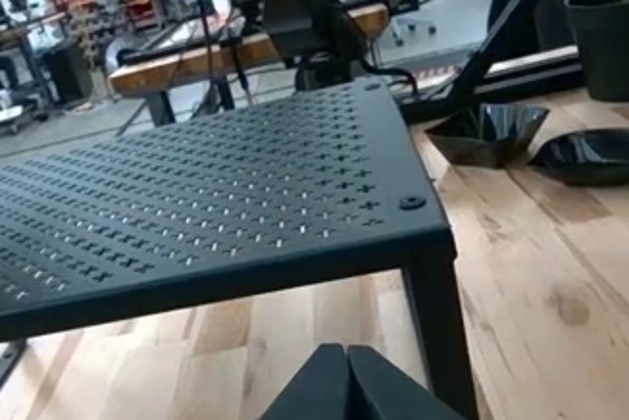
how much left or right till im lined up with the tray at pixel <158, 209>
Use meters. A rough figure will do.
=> left 0.07 m
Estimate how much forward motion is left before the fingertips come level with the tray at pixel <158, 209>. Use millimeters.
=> approximately 162 mm
